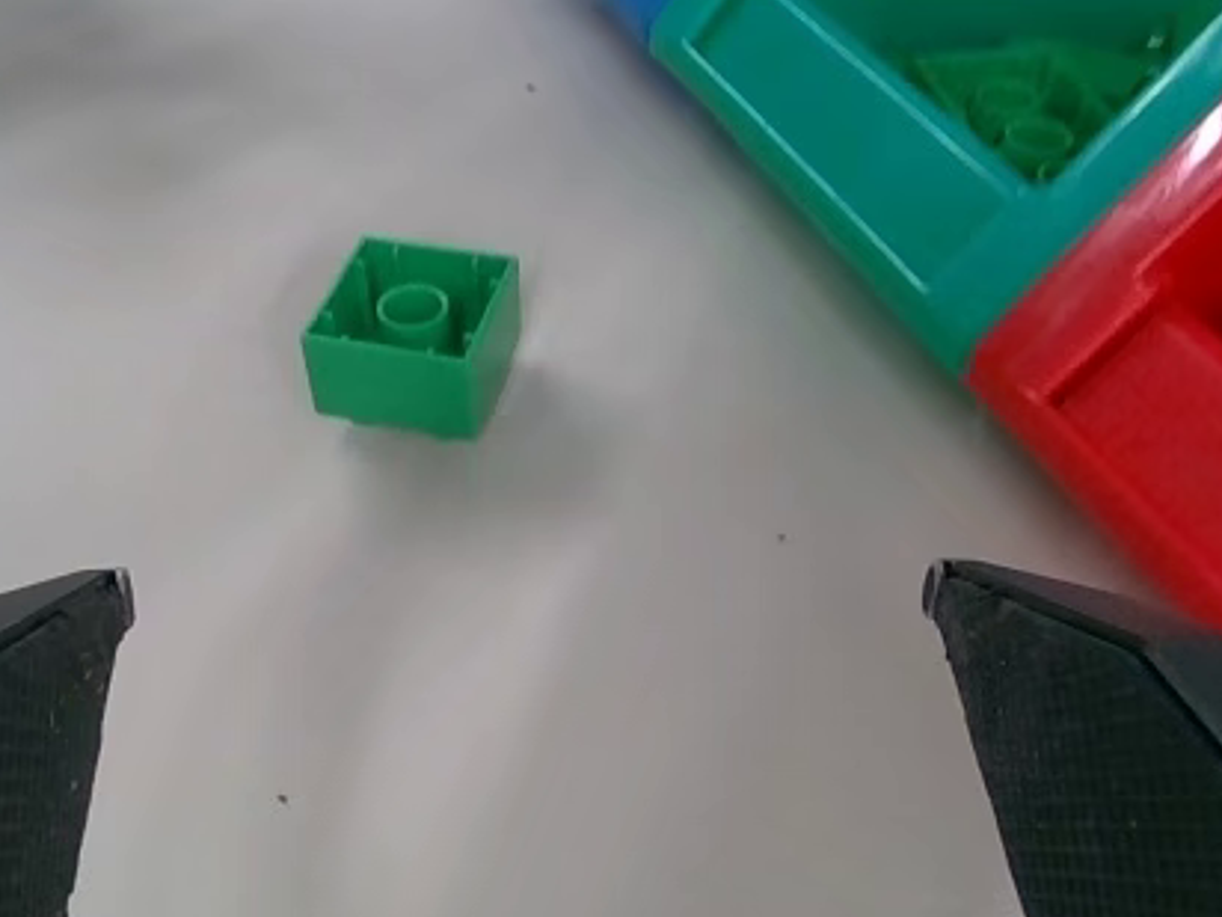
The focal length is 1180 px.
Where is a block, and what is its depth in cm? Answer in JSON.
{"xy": [410, 333], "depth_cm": 21.3}
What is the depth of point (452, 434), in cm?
21.8
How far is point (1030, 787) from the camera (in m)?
0.09
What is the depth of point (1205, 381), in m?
0.16
